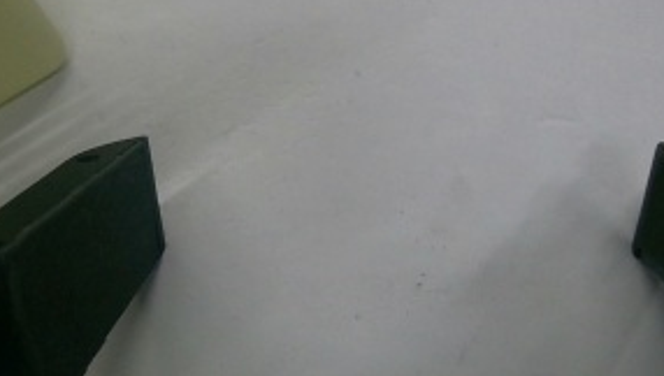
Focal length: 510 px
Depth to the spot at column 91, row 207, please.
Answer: Around 7.2 cm.
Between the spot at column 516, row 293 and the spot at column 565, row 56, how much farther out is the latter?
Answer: Around 2.1 cm.
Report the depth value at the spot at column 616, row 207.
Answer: Around 9.9 cm.
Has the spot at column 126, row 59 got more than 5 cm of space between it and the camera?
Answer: Yes.
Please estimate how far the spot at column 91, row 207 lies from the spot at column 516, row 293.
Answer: Around 7.3 cm.
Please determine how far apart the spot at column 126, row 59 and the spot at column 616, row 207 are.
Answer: Around 11.2 cm.
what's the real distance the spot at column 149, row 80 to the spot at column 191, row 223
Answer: Around 3.7 cm.
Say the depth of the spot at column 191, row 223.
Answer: Around 10.2 cm.
